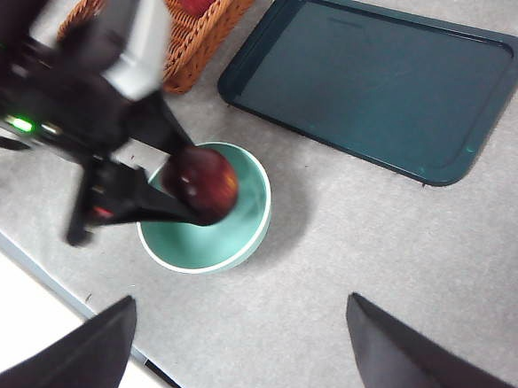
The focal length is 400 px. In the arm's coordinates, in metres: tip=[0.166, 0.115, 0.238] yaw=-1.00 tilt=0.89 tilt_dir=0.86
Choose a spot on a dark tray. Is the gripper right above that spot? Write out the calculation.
Dark tray: at (376, 84)
Where the gripper would land: (333, 371)
Gap right in the image ≈ 0.067 m
Gap up in the image ≈ 0.259 m
Image right, in the arm's axes = (cos(yaw), sin(yaw)) = (cos(-1.00), sin(-1.00)) = (0.540, -0.841)
Image up, in the arm's axes = (-sin(yaw), cos(yaw)) = (0.841, 0.540)
Move = gap right · image right + gap up · image up = 0.067 · (0.540, -0.841) + 0.259 · (0.841, 0.540) = (0.254, 0.084) m
New position = tip + move = (0.166, 0.115) + (0.254, 0.084) = (0.420, 0.199) m
Distance to move = √(0.254² + 0.084²) = 0.268 m
Lined up (within 0.02 m)? 0.268 ≥ 0.02, so no
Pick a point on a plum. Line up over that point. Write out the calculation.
Plum: at (201, 184)
Where the gripper would land: (333, 371)
Gap right in the image ≈ -0.068 m
Gap up in the image ≈ 0.116 m
Image right, in the arm's axes = (cos(yaw), sin(yaw)) = (cos(-1.00), sin(-1.00)) = (0.540, -0.841)
Image up, in the arm's axes = (-sin(yaw), cos(yaw)) = (0.841, 0.540)
Move = gap right · image right + gap up · image up = -0.068 · (0.540, -0.841) + 0.116 · (0.841, 0.540) = (0.061, 0.120) m
New position = tip + move = (0.166, 0.115) + (0.061, 0.120) = (0.227, 0.235) m
Distance to move = √(0.061² + 0.120²) = 0.135 m
Lined up before the move (within 0.02 m)? 0.135 ≥ 0.02, so no
